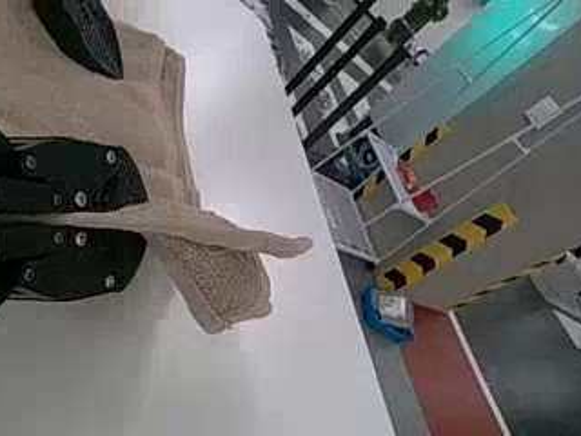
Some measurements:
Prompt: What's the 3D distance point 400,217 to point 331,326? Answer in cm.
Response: 199.4 cm

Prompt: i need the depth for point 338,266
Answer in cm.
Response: 46.1 cm

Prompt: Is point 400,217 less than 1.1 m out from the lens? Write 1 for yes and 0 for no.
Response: 0

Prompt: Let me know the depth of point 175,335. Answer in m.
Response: 0.272 m

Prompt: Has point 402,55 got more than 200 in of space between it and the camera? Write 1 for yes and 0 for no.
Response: 0

